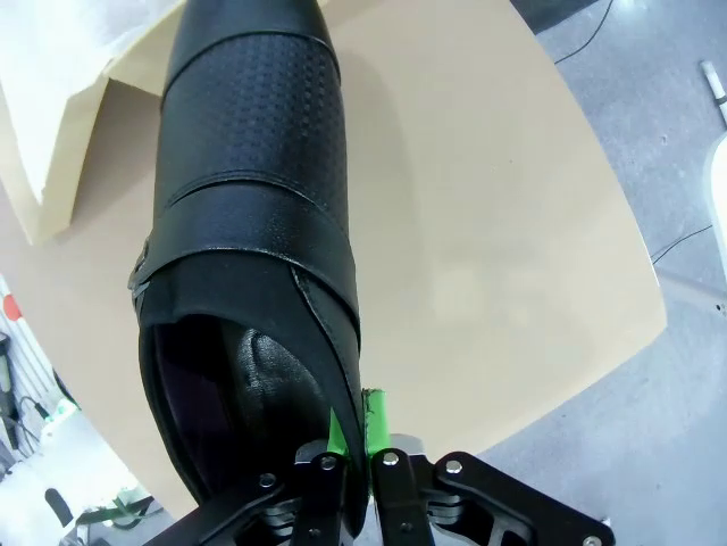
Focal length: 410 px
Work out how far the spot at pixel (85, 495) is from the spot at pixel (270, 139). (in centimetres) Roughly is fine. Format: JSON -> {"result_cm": 59}
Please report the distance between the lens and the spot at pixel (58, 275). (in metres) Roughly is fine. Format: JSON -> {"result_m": 0.35}
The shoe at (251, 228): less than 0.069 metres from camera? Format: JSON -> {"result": false}
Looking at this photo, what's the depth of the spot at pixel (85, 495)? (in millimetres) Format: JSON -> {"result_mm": 436}
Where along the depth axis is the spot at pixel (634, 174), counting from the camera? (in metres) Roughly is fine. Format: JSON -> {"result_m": 1.12}
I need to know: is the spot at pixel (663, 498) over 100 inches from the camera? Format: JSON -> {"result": false}
